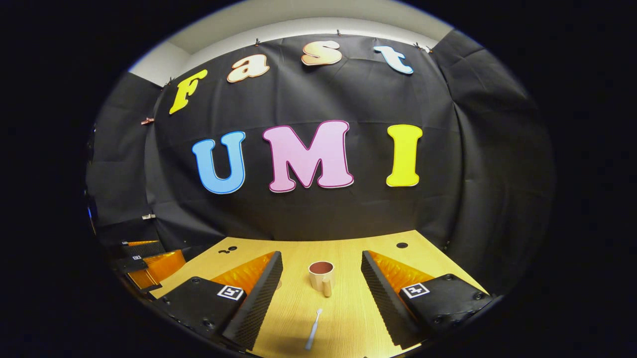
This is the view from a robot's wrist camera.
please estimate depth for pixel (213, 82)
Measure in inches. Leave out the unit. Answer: 21.5
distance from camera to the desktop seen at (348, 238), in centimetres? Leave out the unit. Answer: 74.3
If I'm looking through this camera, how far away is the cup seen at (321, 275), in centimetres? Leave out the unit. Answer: 36.0
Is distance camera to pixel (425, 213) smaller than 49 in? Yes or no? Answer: Yes
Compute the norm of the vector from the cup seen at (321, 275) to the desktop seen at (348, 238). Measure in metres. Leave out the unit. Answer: 0.409
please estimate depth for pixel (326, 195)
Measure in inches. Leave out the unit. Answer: 26.8
